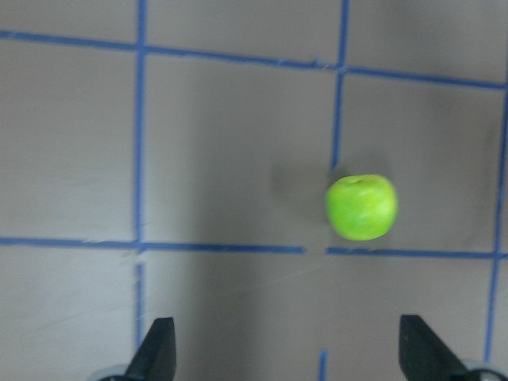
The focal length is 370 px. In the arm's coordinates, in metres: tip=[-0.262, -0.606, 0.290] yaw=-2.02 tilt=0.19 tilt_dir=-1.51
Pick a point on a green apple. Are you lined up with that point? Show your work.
Green apple: at (360, 202)
Going straight down, the gripper lands at: (228, 233)
Offset right in the picture ≈ 0.143 m
Offset up in the picture ≈ 0.040 m
Picture right, in the arm's axes = (cos(yaw), sin(yaw)) = (cos(-2.02), sin(-2.02)) = (-0.434, -0.901)
Picture up, in the arm's axes = (-sin(yaw), cos(yaw)) = (0.901, -0.434)
Move = offset right · picture right + offset up · picture up = 0.143 · (-0.434, -0.901) + 0.040 · (0.901, -0.434) = (-0.026, -0.146) m
New position = tip + move = (-0.262, -0.606) + (-0.026, -0.146) = (-0.288, -0.752) m
Distance to move = √((-0.026)² + (-0.146)²) = 0.148 m
Lined up (within 0.02 m)? 0.148 ≥ 0.02, so no
